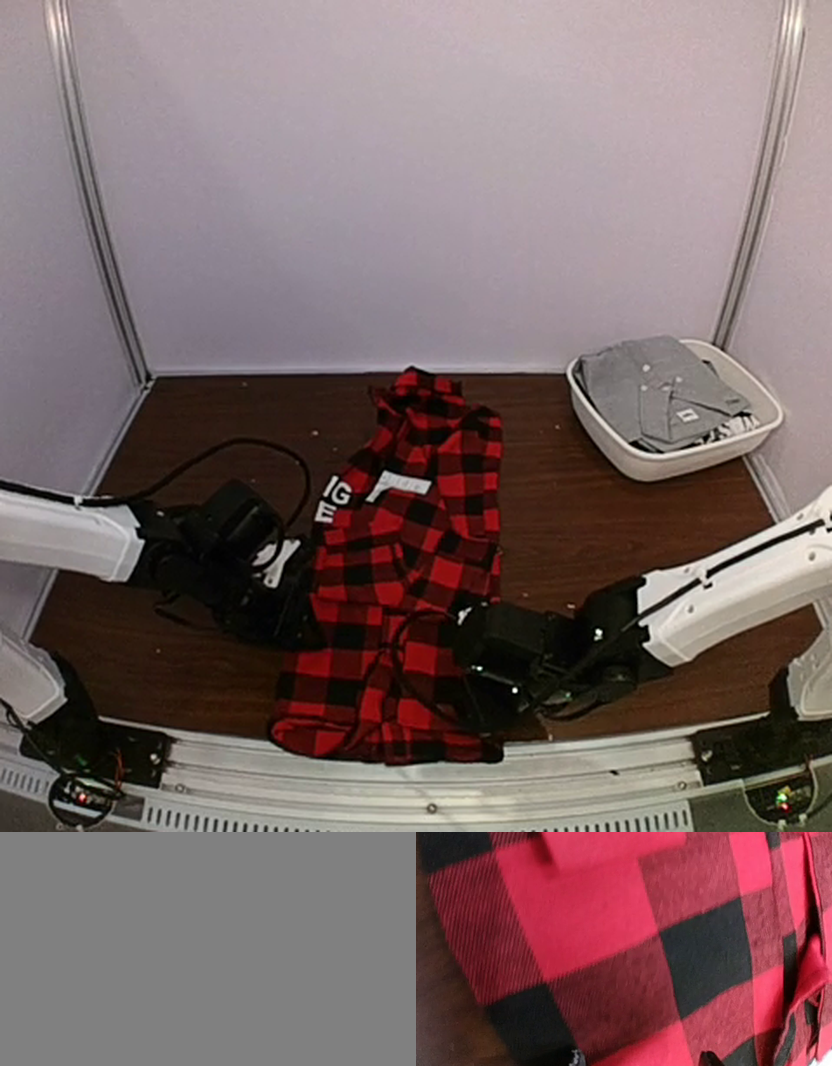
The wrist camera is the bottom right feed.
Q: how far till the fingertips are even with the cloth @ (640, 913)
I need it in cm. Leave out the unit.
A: 2.1
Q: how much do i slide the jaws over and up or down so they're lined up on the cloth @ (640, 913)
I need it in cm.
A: left: 0.1, then up: 4.8
